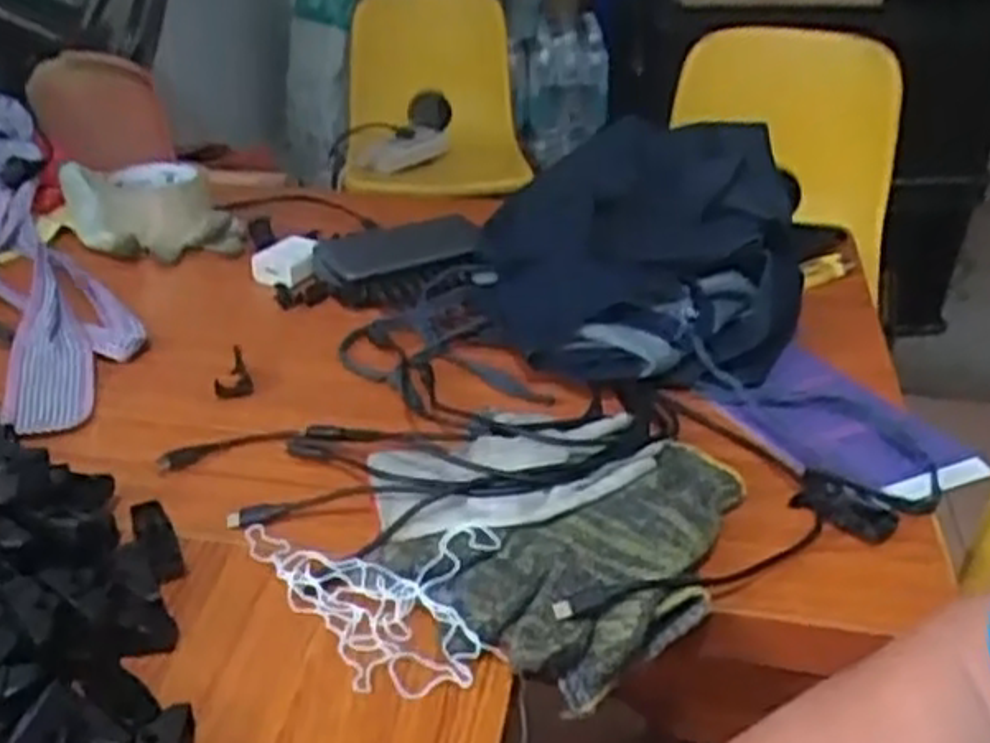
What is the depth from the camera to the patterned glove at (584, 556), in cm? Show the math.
Opposite edges: (506, 657), (734, 471)
Real span across the view ≈ 14.5 cm
Span in the image = √((734 − 506)² + (657 − 471)²) = 294 px
Focal length ≈ 1080 px
Depth = focal length × real span ÷ span in the image = 1080 × 14.5 ÷ 294 = 53.3 cm
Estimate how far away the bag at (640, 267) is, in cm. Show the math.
Opposite edges: (478, 251), (794, 251)
Real span across the view ≈ 23.4 cm
Span in the image = 794 − 478 = 316 px
Depth = focal length × real span ÷ span in the image = 1080 × 23.4 ÷ 316 = 80.0 cm
